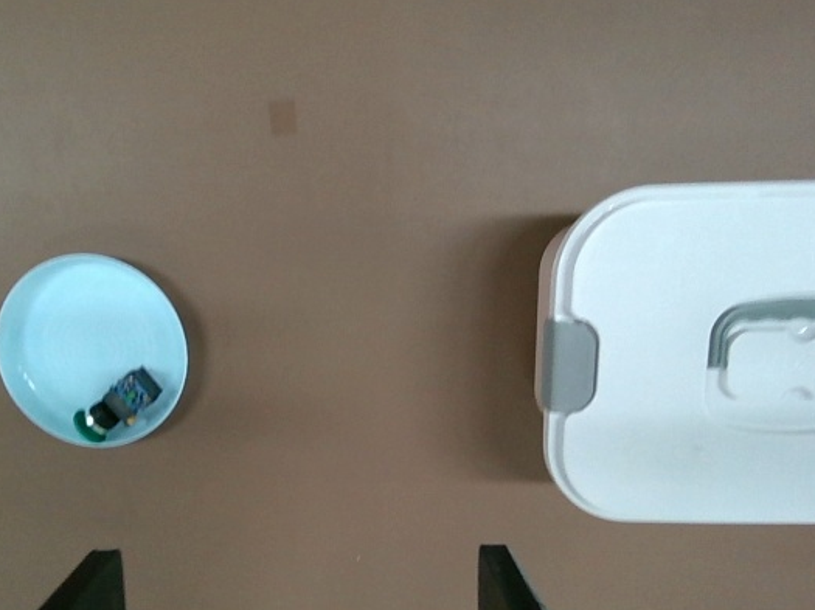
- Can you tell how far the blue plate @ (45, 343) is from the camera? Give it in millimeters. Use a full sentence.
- From the lens, the blue plate @ (45, 343) is about 581 millimeters away.
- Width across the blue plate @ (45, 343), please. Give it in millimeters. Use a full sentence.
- Edge to edge, the blue plate @ (45, 343) spans 188 millimeters.
